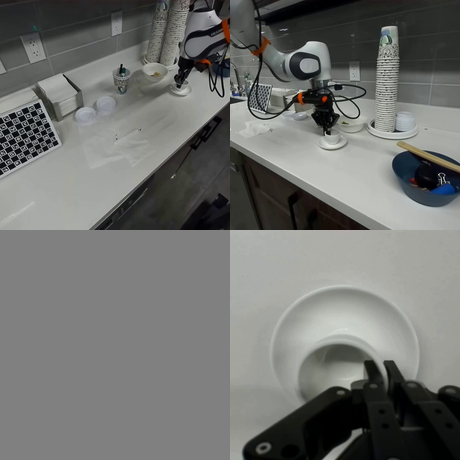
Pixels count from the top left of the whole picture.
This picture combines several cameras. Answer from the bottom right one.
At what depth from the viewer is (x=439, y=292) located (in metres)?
0.18

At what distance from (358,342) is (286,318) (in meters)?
0.06

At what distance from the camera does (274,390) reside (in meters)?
0.22

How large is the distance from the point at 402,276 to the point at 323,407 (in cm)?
12.2

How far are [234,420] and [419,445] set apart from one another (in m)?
0.20

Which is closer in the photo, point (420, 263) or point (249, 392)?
point (420, 263)

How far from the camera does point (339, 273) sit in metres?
0.18

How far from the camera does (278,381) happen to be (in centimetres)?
20.3

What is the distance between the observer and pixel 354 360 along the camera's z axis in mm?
201

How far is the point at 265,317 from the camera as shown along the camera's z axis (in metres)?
0.19

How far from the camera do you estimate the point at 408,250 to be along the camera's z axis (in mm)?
175

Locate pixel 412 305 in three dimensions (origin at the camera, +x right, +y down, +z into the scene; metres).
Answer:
(0.054, -0.031, 0.187)

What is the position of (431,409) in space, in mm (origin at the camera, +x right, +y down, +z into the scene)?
(37, 27, 100)

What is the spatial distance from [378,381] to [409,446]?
2.08 inches

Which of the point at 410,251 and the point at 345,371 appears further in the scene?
the point at 345,371

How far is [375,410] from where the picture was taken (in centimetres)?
9.9
